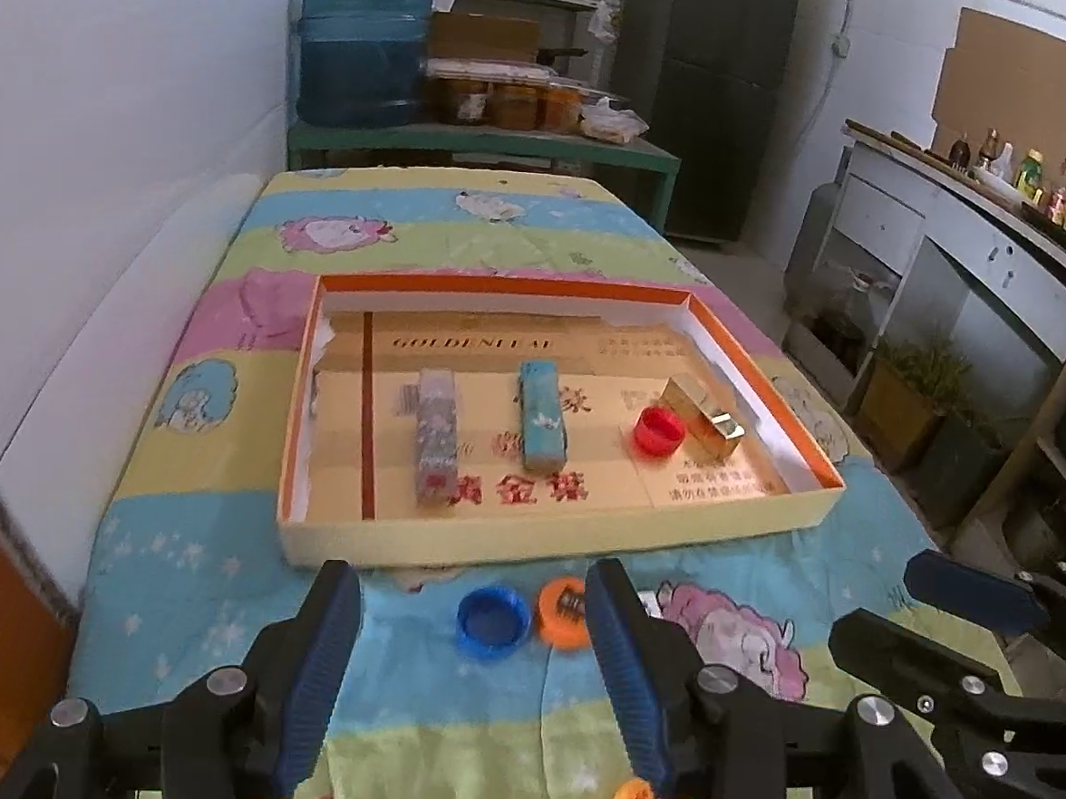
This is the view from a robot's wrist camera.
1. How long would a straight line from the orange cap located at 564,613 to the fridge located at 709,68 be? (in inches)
~87.4 inches
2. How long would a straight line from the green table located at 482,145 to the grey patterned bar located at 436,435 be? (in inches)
~35.1 inches
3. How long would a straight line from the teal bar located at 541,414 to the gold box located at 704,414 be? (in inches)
~4.2 inches
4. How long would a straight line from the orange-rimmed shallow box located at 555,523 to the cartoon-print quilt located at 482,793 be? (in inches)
~4.5 inches
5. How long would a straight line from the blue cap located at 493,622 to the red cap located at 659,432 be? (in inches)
~6.7 inches
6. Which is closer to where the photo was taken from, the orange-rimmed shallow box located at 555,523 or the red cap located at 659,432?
The orange-rimmed shallow box.
